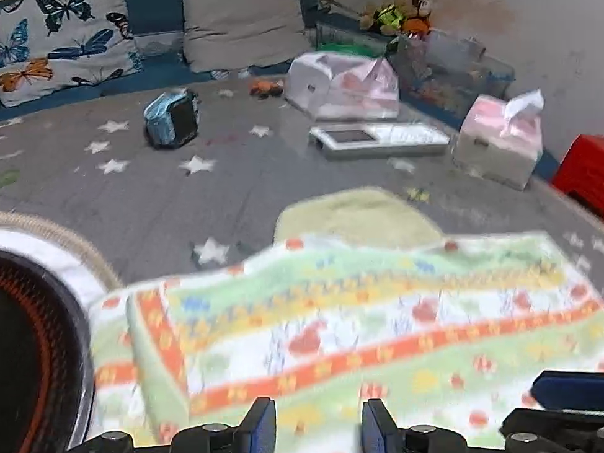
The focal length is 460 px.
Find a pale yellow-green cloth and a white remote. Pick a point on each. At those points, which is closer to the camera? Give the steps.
Pale yellow-green cloth: at (358, 221), depth ≈ 29.9 cm
White remote: at (380, 140), depth ≈ 43.3 cm
Comparison: 29.9 < 43.3
Closer to the camera: pale yellow-green cloth
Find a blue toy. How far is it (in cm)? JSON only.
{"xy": [172, 119], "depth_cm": 36.3}
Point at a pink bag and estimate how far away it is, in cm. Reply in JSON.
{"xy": [343, 85], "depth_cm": 47.0}
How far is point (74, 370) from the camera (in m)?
0.20
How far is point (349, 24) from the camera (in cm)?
195.8
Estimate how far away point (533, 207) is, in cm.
42.2
